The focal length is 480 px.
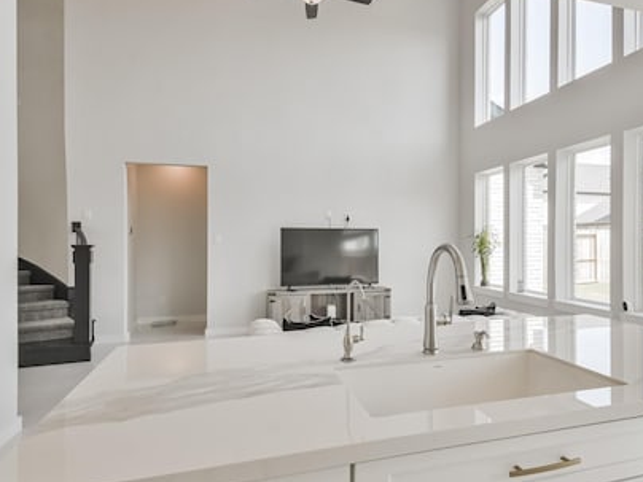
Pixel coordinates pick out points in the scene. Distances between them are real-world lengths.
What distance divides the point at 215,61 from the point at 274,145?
54.1 inches

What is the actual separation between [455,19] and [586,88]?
3.67 metres

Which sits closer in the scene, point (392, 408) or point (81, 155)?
point (392, 408)

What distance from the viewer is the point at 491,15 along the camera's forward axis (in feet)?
22.9

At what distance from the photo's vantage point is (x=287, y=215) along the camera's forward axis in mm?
6997

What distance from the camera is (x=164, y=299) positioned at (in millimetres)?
7892

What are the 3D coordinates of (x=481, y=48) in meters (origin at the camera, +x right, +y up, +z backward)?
(2.46, 2.94, -7.10)

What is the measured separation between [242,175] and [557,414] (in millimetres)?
6253

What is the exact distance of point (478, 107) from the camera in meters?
7.00

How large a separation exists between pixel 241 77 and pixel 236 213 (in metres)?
1.92

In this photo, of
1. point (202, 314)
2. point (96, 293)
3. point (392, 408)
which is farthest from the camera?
point (202, 314)

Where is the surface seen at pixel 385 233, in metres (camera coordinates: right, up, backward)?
(1.01, 0.12, -7.27)

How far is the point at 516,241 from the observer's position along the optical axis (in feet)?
20.0

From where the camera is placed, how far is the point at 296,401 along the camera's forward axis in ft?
3.71

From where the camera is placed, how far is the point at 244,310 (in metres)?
6.84

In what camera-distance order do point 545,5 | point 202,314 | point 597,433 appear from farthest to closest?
point 202,314, point 545,5, point 597,433

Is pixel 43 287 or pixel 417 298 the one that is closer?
pixel 43 287

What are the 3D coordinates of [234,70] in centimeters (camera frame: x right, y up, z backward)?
(-117, 237, -692)

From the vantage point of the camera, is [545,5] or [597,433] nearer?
[597,433]

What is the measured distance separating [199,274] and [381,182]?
128 inches

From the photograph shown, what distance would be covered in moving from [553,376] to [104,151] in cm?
641

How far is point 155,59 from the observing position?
672cm

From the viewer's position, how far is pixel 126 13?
6.66 meters
